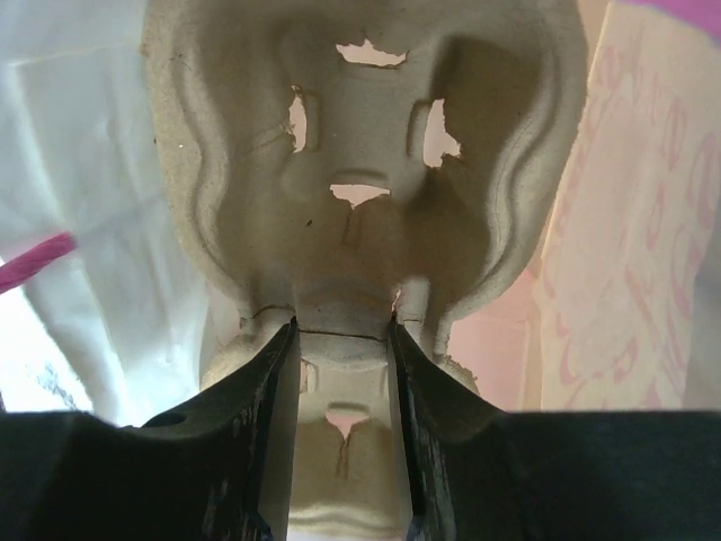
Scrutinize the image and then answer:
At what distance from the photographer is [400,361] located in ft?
0.349

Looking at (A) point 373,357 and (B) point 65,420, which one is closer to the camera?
(B) point 65,420

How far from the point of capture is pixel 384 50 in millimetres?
125

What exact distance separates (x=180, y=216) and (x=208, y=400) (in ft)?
0.219

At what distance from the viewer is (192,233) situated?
13.2cm

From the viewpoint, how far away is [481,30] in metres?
0.109

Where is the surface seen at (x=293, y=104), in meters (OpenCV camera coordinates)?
(-0.022, -0.054, 0.141)

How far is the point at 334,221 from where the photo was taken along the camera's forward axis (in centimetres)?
15.3

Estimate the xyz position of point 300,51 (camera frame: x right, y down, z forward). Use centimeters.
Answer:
(-1.8, -6.4, 12.7)

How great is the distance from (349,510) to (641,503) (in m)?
0.179

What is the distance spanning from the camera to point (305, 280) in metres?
0.139

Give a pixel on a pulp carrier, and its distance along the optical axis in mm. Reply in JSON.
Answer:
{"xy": [361, 192], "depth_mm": 158}

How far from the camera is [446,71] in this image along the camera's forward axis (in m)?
0.126

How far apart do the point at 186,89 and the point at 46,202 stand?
22.5 centimetres

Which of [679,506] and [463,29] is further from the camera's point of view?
[463,29]

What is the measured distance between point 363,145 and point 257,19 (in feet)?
0.166

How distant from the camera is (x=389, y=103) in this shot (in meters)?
0.139
